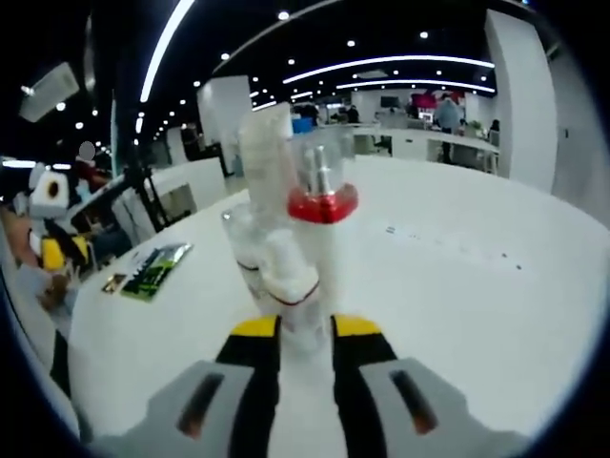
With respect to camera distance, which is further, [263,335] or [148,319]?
[148,319]

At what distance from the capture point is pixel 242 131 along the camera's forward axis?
0.437ft

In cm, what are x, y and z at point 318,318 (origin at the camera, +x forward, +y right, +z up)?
(12.6, 0.8, -6.2)

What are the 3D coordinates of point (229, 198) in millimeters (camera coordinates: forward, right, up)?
(550, -226, 82)

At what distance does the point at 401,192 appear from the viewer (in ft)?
1.427

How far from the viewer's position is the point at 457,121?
230.1 cm

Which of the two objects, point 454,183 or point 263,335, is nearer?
point 263,335

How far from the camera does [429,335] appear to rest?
0.147 meters

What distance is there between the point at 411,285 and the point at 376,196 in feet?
0.887

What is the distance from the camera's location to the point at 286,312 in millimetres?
115

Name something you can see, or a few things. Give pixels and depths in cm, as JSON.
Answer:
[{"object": "red-collared bottle", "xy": [319, 253], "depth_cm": 11.6}]

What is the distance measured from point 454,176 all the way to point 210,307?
0.706 metres

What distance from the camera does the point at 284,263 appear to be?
0.106 meters

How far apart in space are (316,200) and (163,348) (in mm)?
233

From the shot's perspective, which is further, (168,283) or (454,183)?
(454,183)

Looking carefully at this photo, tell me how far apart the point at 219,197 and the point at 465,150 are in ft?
10.482

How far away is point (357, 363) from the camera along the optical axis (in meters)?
0.065

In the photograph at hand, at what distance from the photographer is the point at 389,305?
192 millimetres
